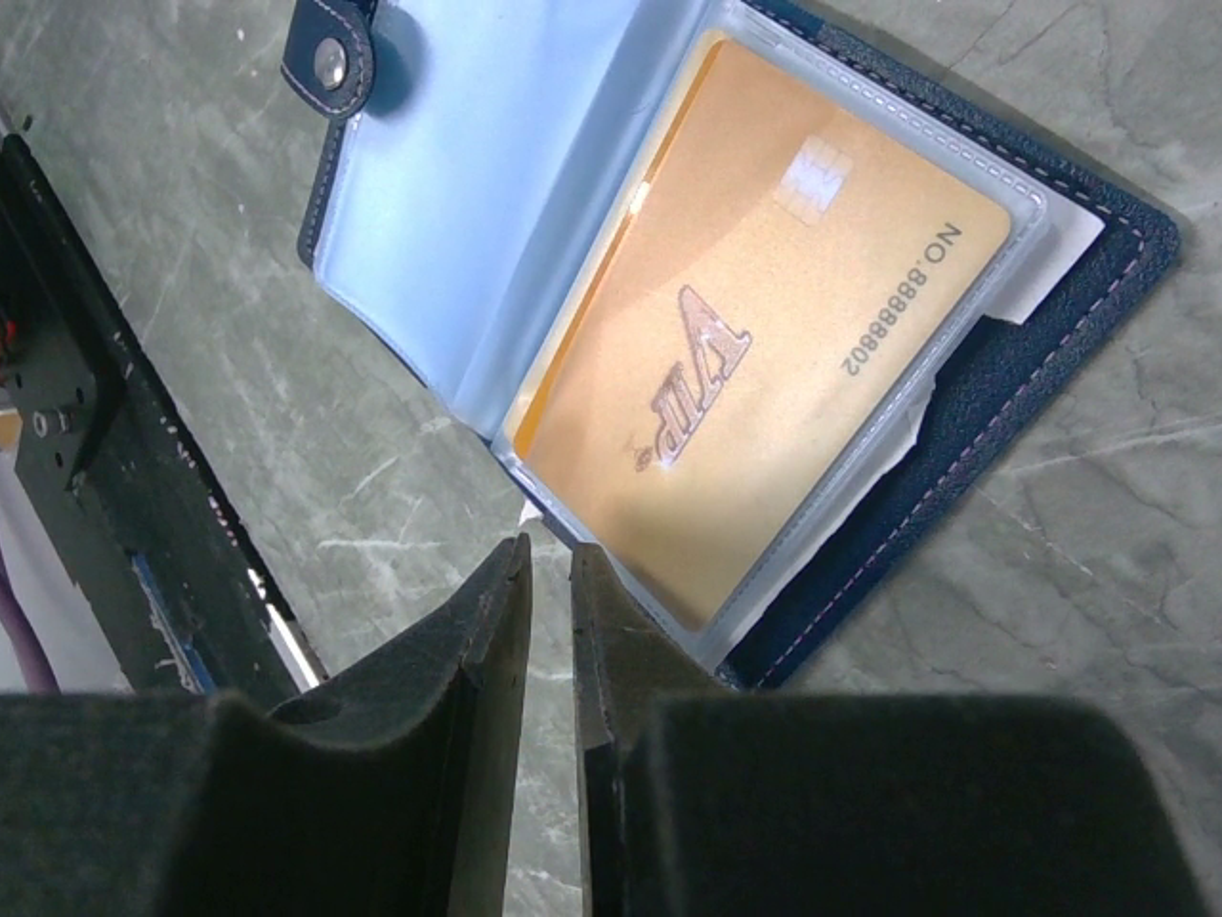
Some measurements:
Pretend the robot grabs the orange-yellow credit card and brings it to the card holder at (495, 109). Does the gripper carry it left or right in the frame?
A) right
B) left
B)
In the frame, which way do you look from the card holder at (495, 109) to find the orange-yellow credit card: down or up?
A) up
B) down
B)
Quick check: is the orange-yellow credit card less than 12 cm wide?
A) No
B) Yes
B)
